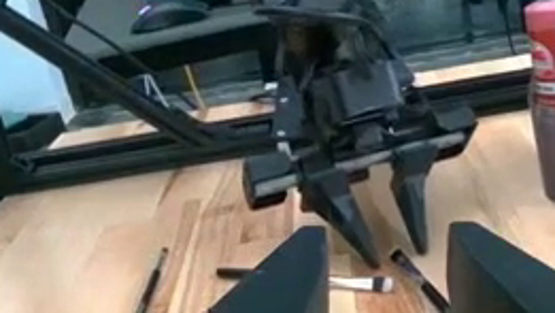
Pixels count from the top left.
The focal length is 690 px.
[request] quick q: the spot at pixel (1,173) farther from cam than the spot at pixel (492,184)?
1) No
2) Yes
[reply] 2
[request] How much distance separates the camera from the spot at pixel (241,39)?
1) 42.7 inches
2) 180.4 inches
3) 87.8 inches
[reply] 1
[request] Which has the lower depth value, the spot at pixel (360,92) or the spot at pixel (273,47)?
1) the spot at pixel (360,92)
2) the spot at pixel (273,47)
[reply] 1
[request] Which object has the greater depth, the spot at pixel (7,179) or the spot at pixel (317,90)?
1) the spot at pixel (317,90)
2) the spot at pixel (7,179)
[reply] 2
[request] Q: distance between the spot at pixel (1,173) and the spot at pixel (317,90)?
1) 16.2 inches
2) 8.0 inches
3) 11.4 inches
[reply] 1
[request] Length of the straight line joining the spot at pixel (492,184) and the spot at pixel (241,39)?
1) 23.8 inches
2) 14.1 inches
[reply] 1
